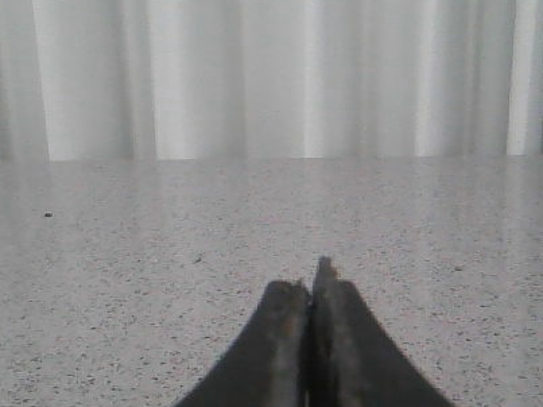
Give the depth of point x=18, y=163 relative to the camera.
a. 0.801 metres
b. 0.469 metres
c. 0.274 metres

a.

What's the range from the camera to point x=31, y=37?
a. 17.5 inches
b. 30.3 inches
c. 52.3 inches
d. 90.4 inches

b.

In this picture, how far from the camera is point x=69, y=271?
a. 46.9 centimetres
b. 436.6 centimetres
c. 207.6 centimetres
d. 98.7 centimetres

a.

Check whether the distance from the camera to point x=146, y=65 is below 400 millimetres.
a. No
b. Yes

a.

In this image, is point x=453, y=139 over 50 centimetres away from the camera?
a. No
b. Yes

b.

